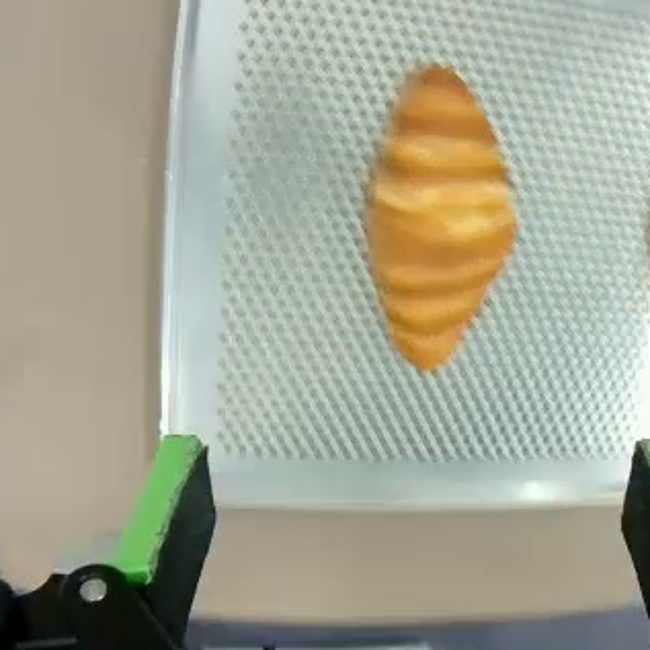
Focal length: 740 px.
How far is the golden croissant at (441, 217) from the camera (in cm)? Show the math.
Real size ≈ 14.4 cm
Opposite edges: (441, 66), (441, 363)
Size in the image = 363 - 66 = 297 px
Distance = focal length * real size / size in the image = 740 * 14.4 / 297 = 35.9 cm
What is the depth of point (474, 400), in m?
0.405
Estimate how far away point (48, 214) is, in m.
0.341
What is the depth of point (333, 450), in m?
0.396
